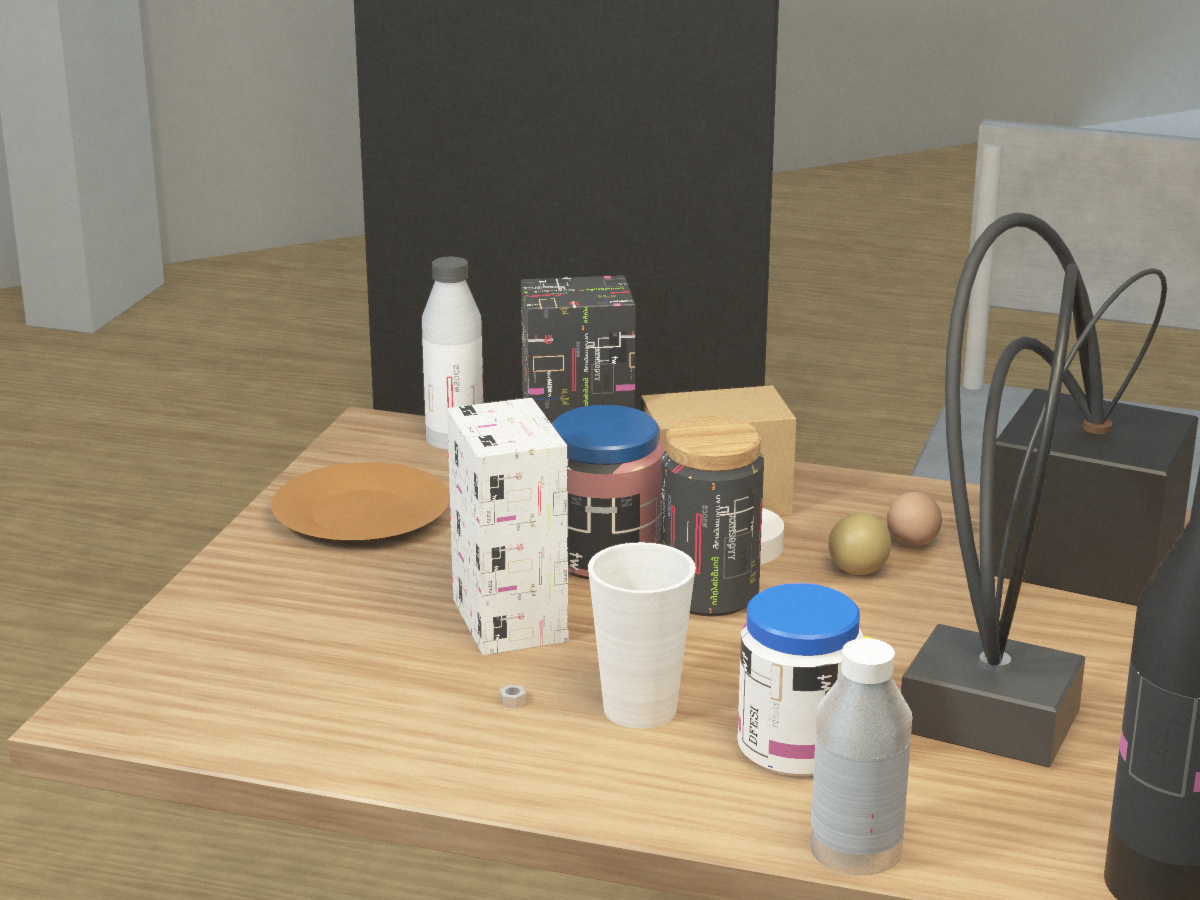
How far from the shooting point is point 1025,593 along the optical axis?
1.561m

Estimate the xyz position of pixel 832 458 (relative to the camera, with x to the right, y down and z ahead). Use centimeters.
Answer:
(43.3, 1.6, 387.2)

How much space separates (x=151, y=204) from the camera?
4.617m

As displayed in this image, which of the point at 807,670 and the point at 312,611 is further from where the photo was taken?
the point at 312,611

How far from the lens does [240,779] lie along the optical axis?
133.6 centimetres

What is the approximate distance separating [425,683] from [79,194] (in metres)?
3.106

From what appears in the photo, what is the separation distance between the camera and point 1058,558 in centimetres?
155.5

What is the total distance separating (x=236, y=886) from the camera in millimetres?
2677

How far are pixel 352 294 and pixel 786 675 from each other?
11.368 ft

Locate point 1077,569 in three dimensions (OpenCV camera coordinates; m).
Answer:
(0.356, 0.089, 1.552)

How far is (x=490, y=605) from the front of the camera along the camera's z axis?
4.794ft

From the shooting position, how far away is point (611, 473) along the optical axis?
5.038ft

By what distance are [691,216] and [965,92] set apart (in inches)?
93.53

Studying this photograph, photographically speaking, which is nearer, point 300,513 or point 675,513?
point 675,513

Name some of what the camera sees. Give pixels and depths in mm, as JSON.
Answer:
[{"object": "bottle", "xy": [450, 347], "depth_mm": 1756}]

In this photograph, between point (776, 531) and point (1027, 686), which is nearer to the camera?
point (1027, 686)

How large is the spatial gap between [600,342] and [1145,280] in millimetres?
1444

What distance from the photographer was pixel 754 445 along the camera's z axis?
1486mm
